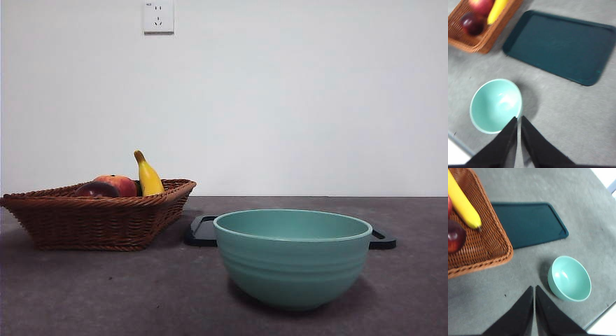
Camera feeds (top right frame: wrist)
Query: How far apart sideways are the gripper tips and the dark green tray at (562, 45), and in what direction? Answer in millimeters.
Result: 111 mm to the right
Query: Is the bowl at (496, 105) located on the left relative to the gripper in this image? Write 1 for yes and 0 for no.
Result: 1
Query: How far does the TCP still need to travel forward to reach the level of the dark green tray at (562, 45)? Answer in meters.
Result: 0.302 m
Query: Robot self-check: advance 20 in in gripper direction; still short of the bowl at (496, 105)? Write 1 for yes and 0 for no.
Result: 0
